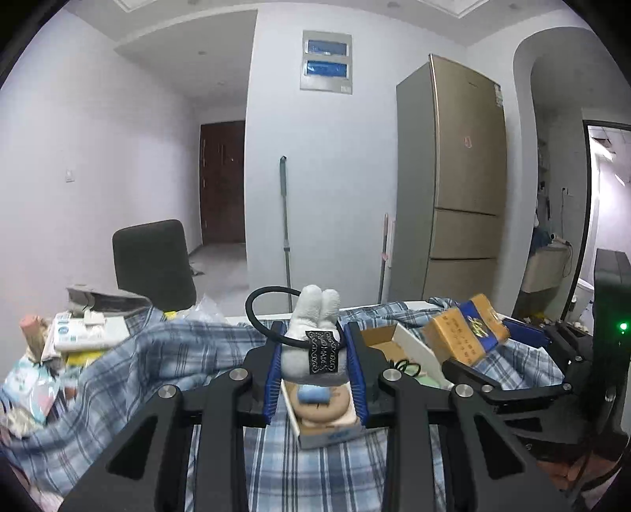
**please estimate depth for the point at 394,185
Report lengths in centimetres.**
144.7 cm from the camera.

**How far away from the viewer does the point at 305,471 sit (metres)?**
The depth is 0.203 m.

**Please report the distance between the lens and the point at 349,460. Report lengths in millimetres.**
Looks like 217 mm.

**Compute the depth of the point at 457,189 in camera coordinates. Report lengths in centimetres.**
I'd say 98.5 cm.

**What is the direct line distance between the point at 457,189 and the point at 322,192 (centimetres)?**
About 78.1 cm apart.

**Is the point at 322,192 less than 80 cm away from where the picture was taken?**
No.

